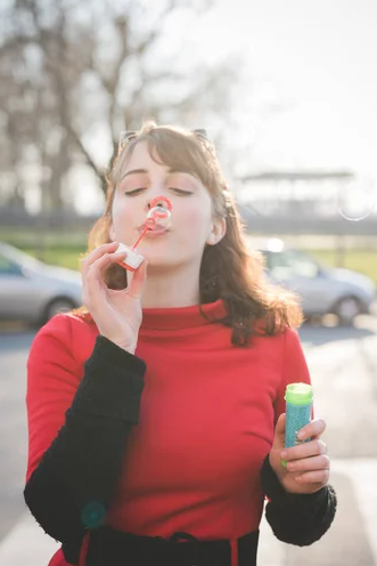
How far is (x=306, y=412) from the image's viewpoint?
4.60 ft

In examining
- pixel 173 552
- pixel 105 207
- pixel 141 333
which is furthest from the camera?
pixel 105 207

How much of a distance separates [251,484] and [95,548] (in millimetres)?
387

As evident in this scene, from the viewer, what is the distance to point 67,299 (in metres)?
11.7

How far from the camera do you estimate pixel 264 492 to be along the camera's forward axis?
1.59 m

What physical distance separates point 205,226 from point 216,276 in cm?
27

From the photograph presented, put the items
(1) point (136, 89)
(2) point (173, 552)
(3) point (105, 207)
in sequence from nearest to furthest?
(2) point (173, 552) → (3) point (105, 207) → (1) point (136, 89)

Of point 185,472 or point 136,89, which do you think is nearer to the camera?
point 185,472

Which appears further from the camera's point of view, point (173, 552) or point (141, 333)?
point (141, 333)

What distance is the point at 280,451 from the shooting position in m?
1.45

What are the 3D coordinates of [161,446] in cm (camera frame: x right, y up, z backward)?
(-6, -37, -151)

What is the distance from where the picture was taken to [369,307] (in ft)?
42.3

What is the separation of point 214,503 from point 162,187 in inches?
31.0

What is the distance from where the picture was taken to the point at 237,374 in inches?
65.4

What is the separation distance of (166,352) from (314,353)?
817 cm

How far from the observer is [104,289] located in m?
1.55

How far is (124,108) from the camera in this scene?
69.8 feet

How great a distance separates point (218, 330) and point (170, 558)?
585 millimetres

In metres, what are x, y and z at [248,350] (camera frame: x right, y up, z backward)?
(0.15, -0.17, -1.72)

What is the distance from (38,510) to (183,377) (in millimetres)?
453

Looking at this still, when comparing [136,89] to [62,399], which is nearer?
[62,399]

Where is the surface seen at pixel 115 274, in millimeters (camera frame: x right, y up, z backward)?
(-218, 25, -2013)

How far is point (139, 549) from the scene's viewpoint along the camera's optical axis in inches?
57.4
